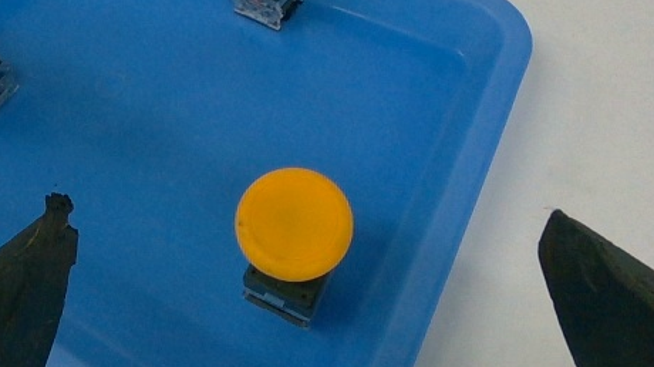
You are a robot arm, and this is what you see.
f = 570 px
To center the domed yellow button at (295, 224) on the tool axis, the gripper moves 0.4 centimetres right and 5.5 centimetres down.
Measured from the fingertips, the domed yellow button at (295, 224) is 8.4 centimetres away.
